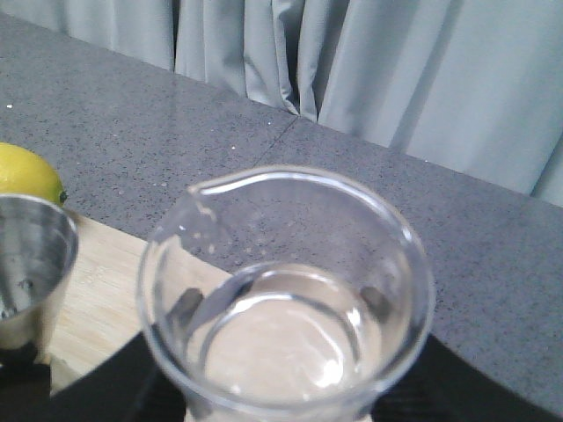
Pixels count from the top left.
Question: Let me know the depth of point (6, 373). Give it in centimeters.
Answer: Roughly 11.0 cm

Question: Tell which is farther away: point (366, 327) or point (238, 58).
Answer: Point (238, 58)

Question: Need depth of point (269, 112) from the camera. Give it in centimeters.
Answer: Roughly 59.8 cm

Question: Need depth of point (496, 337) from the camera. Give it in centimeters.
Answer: Roughly 35.4 cm

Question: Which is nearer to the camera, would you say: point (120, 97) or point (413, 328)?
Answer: Point (413, 328)

